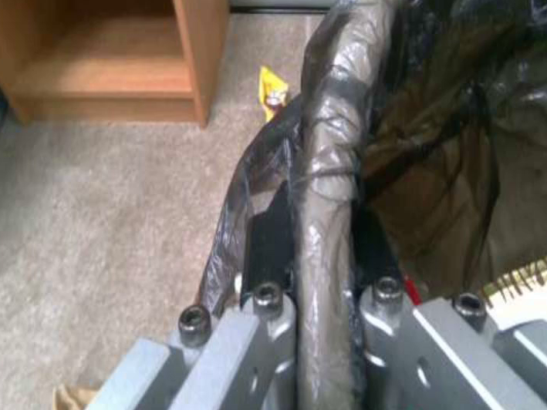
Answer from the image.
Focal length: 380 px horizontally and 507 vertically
[INFO] camera depth of pixel (484, 215): 22 cm
[INFO] pixel (486, 86) range from camera: 21 cm
[INFO] farther from camera (pixel (133, 176) vs pixel (504, 17)): Pixel (133, 176)
[INFO] pixel (253, 9)-pixel (25, 393) closer to camera: Pixel (25, 393)
[INFO] measured depth of pixel (423, 21): 15 cm
[INFO] dist pixel (423, 21) to pixel (133, 176): 63 cm
[INFO] 3D dist pixel (484, 215) to pixel (504, 17): 9 cm
[INFO] 3D dist pixel (253, 9) to pixel (486, 86): 78 cm
